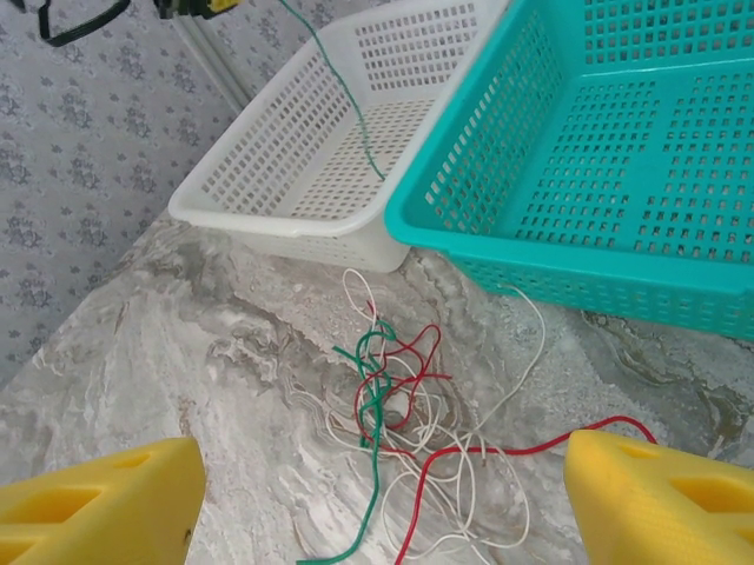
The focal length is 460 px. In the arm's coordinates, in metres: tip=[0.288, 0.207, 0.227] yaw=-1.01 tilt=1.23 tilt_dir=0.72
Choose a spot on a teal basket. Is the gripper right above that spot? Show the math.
Teal basket: at (582, 175)
Where the gripper would land: below the picture
Gap right in the picture ≈ 0.109 m
Gap up in the picture ≈ 0.298 m
Picture right, in the arm's axes = (cos(yaw), sin(yaw)) = (cos(-1.01), sin(-1.01)) = (0.532, -0.847)
Picture up, in the arm's axes = (-sin(yaw), cos(yaw)) = (0.847, 0.532)
Move = gap right · picture right + gap up · picture up = 0.109 · (0.532, -0.847) + 0.298 · (0.847, 0.532) = (0.310, 0.066) m
New position = tip + move = (0.288, 0.207) + (0.310, 0.066) = (0.598, 0.273) m
Distance to move = √(0.310² + 0.066²) = 0.317 m
Lined up (within 0.02 m)? 0.317 ≥ 0.02, so no
